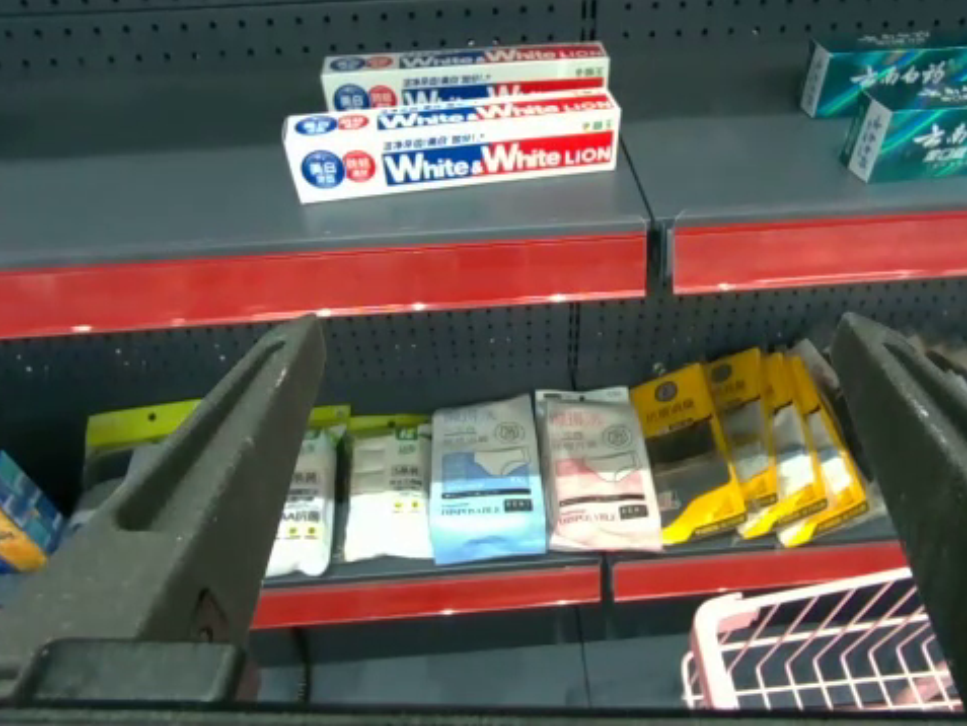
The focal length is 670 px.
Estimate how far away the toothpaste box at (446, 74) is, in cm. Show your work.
True size ≈ 20.7 cm
Opposite edges: (323, 84), (610, 63)
Size in pixels = √((610 − 323)² + (84 − 63)²) = 288 px
Depth = focal length × true size / size in pixels = 670 × 20.7 / 288 = 48.2 cm
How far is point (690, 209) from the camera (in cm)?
39.5
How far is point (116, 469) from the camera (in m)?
0.759
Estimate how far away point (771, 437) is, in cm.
75.5
